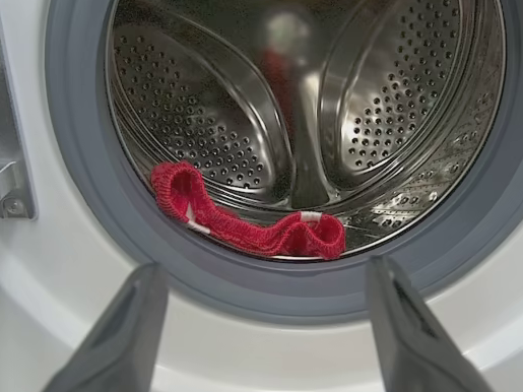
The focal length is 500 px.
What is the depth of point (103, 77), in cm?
28.6
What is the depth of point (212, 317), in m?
0.359
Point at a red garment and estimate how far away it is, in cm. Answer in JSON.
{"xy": [306, 235], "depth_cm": 40.9}
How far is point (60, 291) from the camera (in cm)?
33.6
